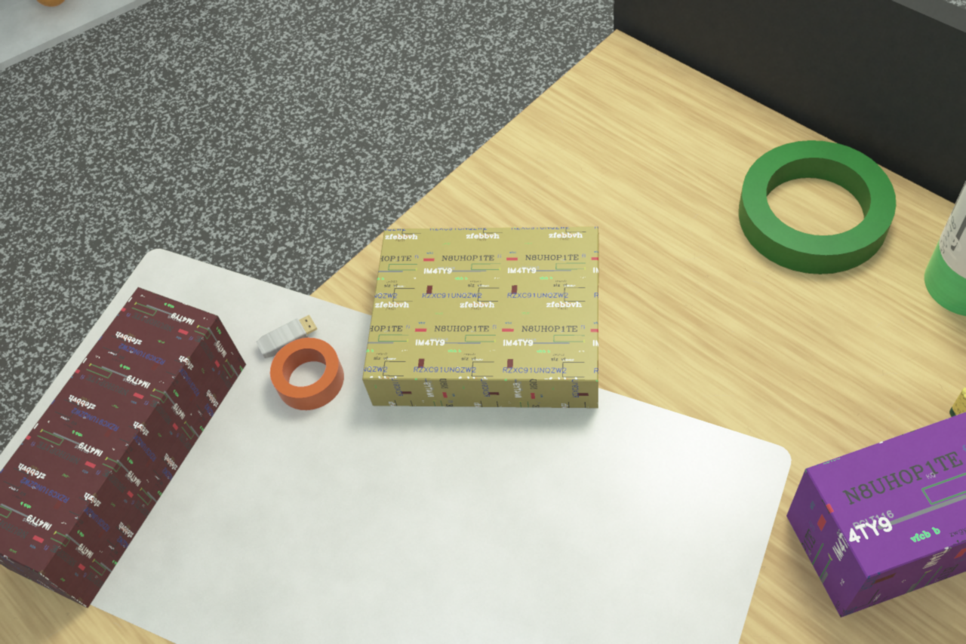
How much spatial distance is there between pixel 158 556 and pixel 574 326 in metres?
0.322

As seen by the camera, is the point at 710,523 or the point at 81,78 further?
the point at 81,78

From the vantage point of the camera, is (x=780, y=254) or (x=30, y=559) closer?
(x=30, y=559)

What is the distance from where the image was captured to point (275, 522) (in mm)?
681

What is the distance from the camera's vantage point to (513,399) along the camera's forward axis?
2.296 ft

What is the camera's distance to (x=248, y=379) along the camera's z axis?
74.5 centimetres

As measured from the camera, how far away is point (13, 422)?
1572 mm

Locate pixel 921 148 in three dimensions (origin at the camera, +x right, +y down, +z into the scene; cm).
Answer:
(33.5, -13.3, 77.0)

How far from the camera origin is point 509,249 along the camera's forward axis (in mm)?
737

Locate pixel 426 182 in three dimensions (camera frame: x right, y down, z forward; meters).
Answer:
(-0.098, -0.244, 1.758)

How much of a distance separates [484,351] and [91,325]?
116.6cm

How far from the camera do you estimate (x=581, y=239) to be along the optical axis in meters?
0.736

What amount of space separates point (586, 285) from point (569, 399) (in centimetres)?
8.3

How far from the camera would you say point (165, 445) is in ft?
2.248

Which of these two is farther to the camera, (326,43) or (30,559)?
(326,43)

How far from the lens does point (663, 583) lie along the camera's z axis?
632 mm

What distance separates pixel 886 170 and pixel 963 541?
0.344 metres
